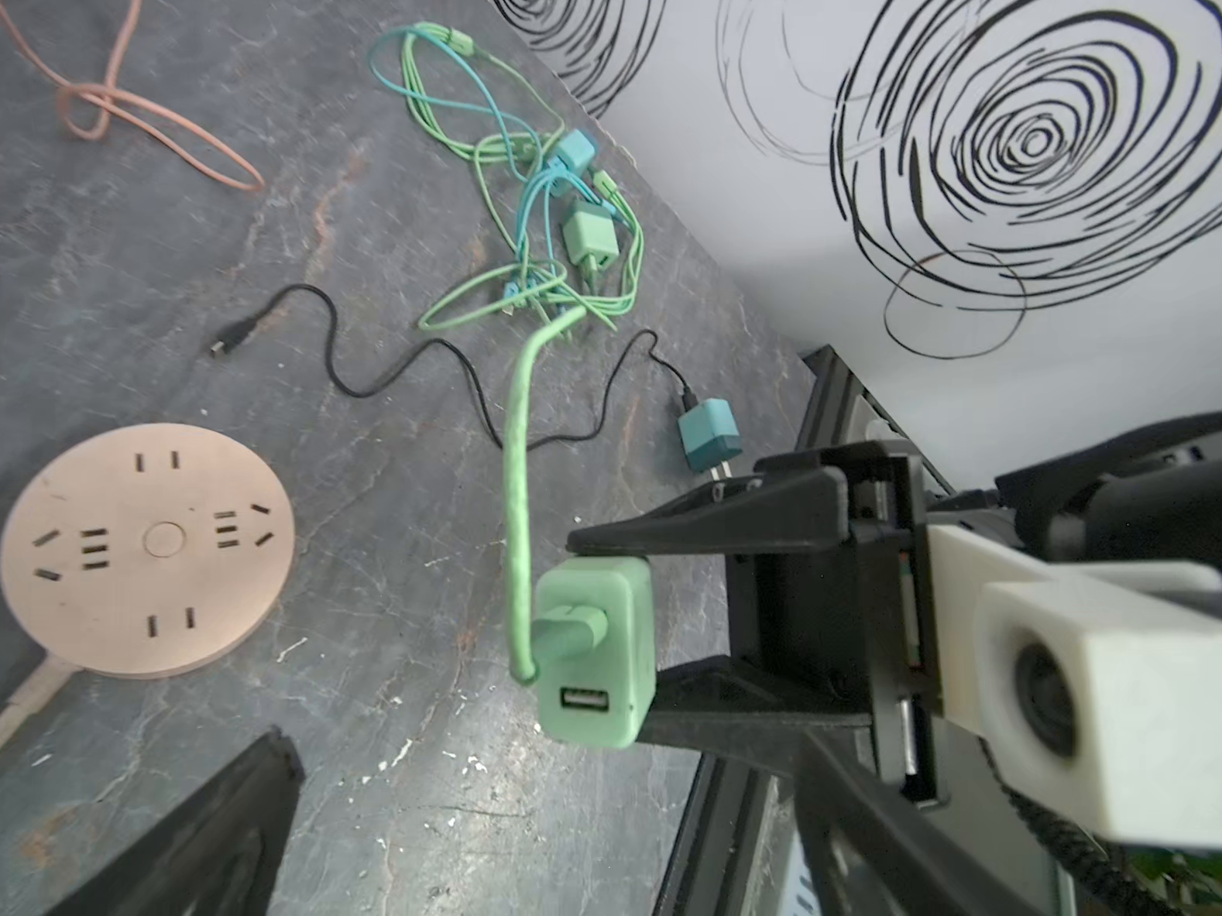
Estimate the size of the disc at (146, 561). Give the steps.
Physical size: about 9.9 cm
Endpoints: (146, 424), (146, 677)
Apparent size = 677 - 424 = 253 px
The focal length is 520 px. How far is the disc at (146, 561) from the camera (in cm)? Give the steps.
Depth = focal length * physical size / apparent size = 520 * 9.9 / 253 = 20.3 cm
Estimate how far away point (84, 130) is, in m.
0.288
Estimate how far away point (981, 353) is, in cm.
55.5
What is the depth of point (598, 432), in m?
0.399
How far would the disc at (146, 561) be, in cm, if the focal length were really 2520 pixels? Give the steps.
Depth = focal length * physical size / apparent size = 2520 * 9.9 / 253 = 98.6 cm
